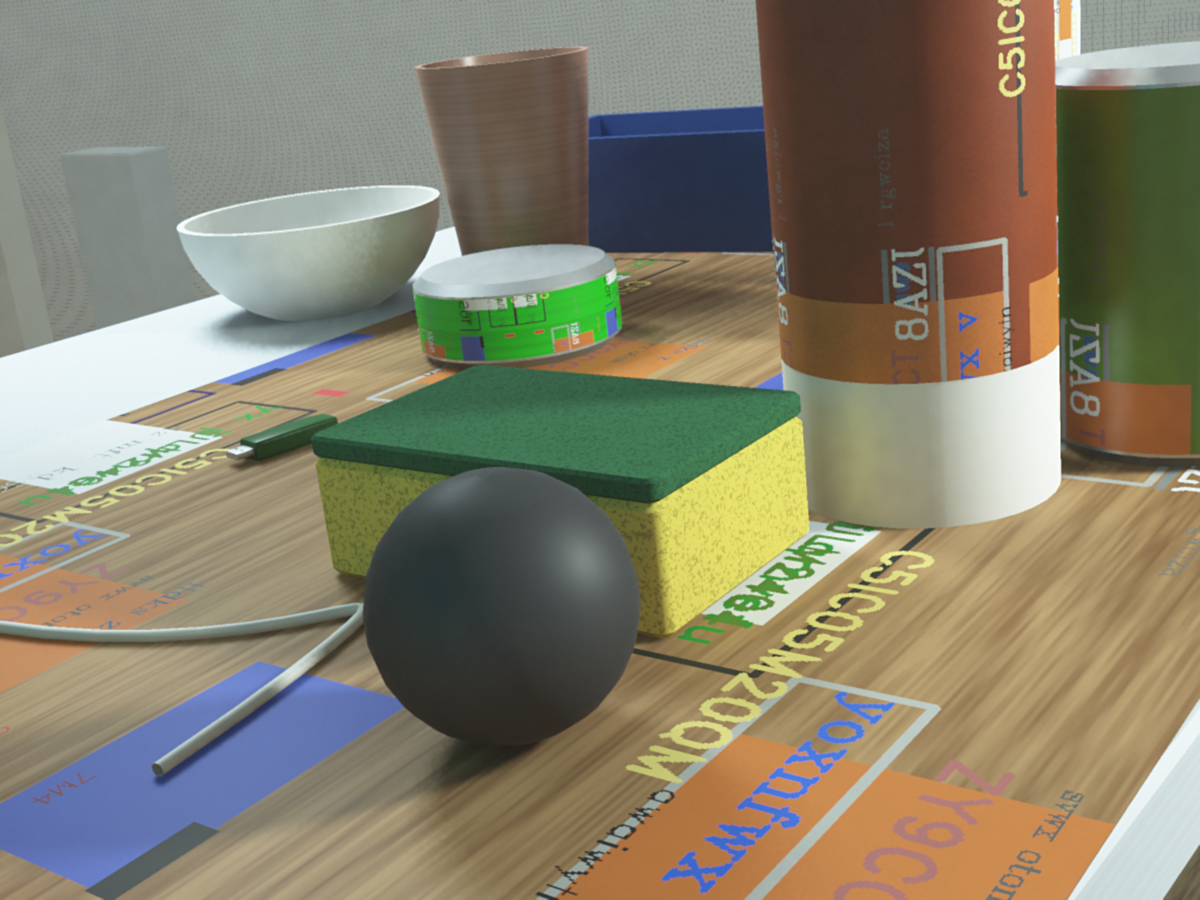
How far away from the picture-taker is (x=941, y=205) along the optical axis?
14.78 inches

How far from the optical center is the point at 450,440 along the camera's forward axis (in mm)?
386

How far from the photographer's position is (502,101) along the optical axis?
678mm

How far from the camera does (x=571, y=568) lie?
0.29 m

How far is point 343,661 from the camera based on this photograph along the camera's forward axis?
362mm

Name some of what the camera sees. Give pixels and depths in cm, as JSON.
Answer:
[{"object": "bowl", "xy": [314, 256], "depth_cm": 69.6}, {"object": "can", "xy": [518, 306], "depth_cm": 59.5}]

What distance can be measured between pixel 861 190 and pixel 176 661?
0.20m

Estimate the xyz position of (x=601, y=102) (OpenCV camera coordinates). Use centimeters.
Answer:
(0.3, -76.0, 332.2)

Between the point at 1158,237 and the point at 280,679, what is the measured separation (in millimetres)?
253

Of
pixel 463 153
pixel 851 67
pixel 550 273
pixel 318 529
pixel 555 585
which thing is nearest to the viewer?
pixel 555 585

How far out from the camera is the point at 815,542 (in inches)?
15.80

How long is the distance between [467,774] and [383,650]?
0.03 metres

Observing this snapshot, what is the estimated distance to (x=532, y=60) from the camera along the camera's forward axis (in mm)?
674

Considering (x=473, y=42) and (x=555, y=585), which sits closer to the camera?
(x=555, y=585)

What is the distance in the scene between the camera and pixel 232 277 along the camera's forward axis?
2.328ft

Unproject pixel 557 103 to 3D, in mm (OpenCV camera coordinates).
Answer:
(-19, -157, 688)

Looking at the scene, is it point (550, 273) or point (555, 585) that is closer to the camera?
point (555, 585)

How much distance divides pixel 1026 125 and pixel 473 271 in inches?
11.59
